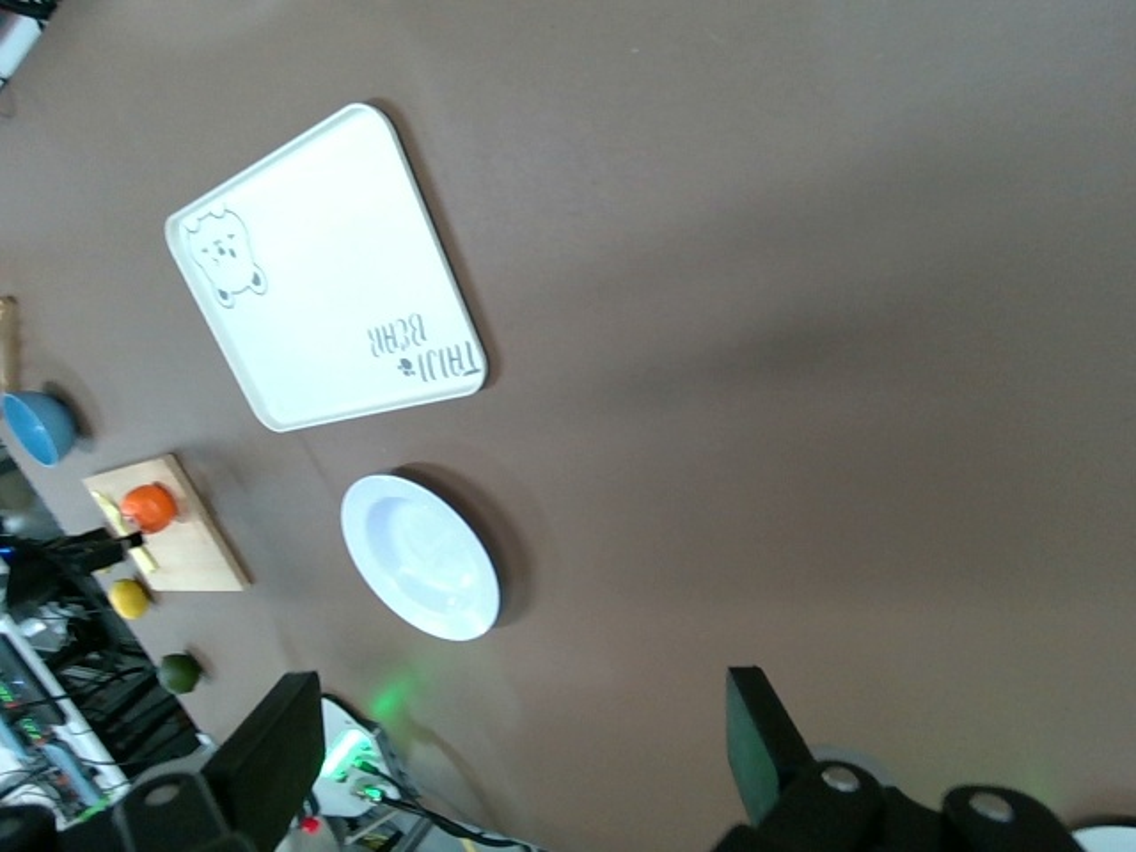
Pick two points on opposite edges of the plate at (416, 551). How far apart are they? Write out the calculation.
Real size ≈ 21.9 cm
Edges: (351, 488), (491, 627)
Apparent size = sqrt((491 - 351)^2 + (627 - 488)^2) = 197 px
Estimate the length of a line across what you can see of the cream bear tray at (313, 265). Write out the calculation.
Real size ≈ 26.6 cm
Edges: (269, 157), (372, 412)
Apparent size = sqrt((372 - 269)^2 + (412 - 157)^2) = 275 px
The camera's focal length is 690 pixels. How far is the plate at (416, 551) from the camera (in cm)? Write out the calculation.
Distance = focal length * real size / apparent size = 690 * 21.9 / 197 = 76.7 cm
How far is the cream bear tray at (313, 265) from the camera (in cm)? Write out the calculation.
Distance = focal length * real size / apparent size = 690 * 26.6 / 275 = 66.7 cm
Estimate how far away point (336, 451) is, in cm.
81.1
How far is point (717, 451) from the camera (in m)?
0.55
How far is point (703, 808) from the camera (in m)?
0.76
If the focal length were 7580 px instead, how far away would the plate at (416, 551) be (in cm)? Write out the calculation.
Distance = focal length * real size / apparent size = 7580 * 21.9 / 197 = 842.6 cm
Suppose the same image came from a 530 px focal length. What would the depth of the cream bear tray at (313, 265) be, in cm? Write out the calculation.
Distance = focal length * real size / apparent size = 530 * 26.6 / 275 = 51.3 cm
